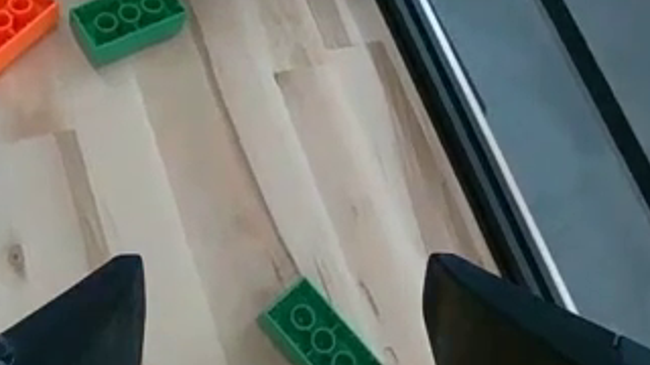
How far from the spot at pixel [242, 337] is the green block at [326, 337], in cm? 4.5 centimetres
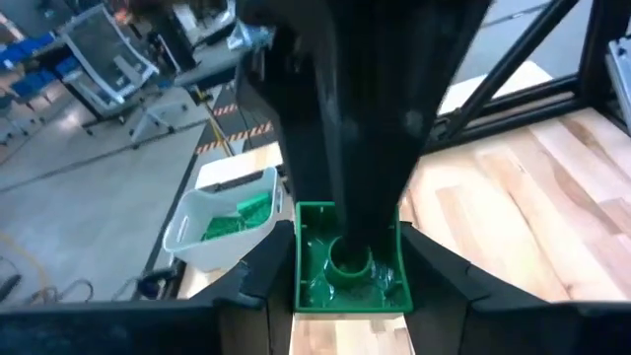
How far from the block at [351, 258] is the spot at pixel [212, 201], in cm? 55.4 centimetres
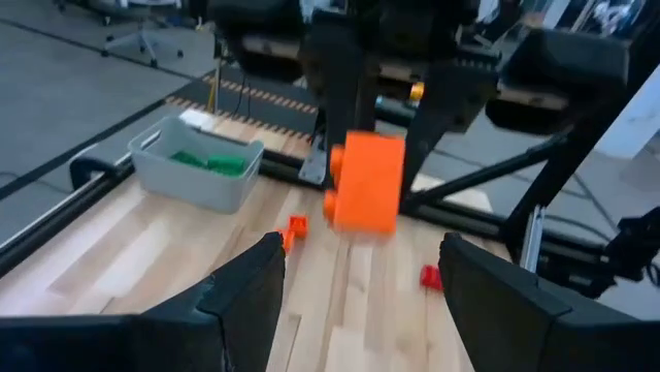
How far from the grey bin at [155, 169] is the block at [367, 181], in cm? 51.9 centimetres
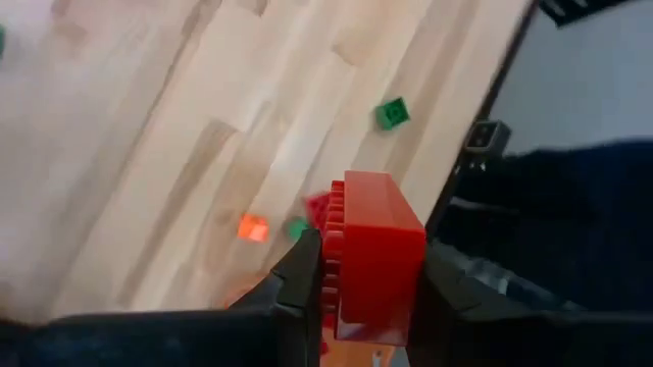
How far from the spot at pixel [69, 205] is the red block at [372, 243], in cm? 38.4 centimetres
